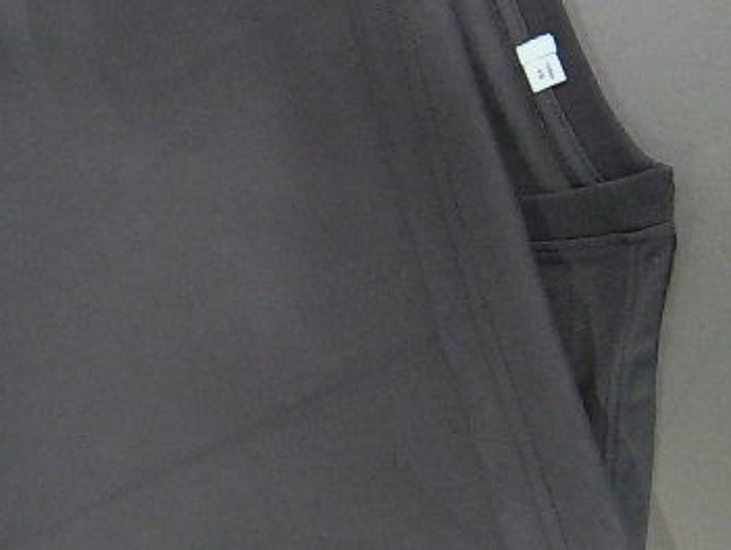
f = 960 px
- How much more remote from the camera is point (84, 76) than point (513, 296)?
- 97 mm
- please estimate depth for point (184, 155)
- 415 mm
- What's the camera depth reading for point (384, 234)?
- 372 mm
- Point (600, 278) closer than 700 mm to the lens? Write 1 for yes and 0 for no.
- 1
